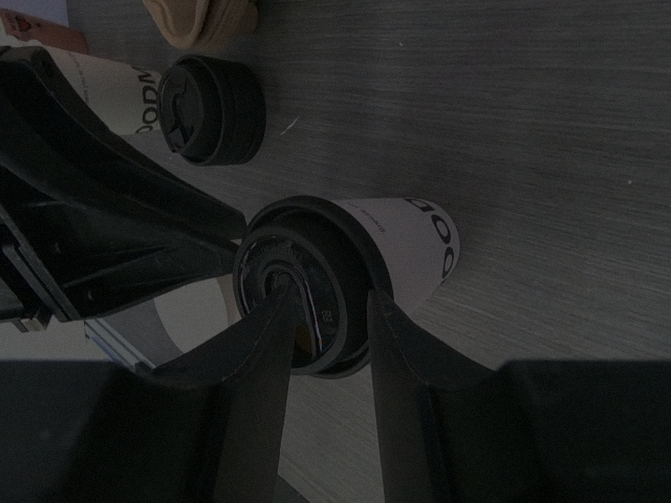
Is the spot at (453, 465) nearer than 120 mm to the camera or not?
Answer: Yes.
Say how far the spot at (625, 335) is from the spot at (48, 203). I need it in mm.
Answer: 279
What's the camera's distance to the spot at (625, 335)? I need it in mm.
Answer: 215
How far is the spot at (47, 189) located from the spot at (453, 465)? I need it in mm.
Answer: 161
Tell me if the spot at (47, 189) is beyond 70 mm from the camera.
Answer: Yes.
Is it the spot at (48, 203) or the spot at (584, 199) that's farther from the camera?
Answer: spot at (584, 199)
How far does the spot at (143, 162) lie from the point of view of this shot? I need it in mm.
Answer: 199
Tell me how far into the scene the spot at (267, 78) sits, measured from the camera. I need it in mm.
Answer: 337
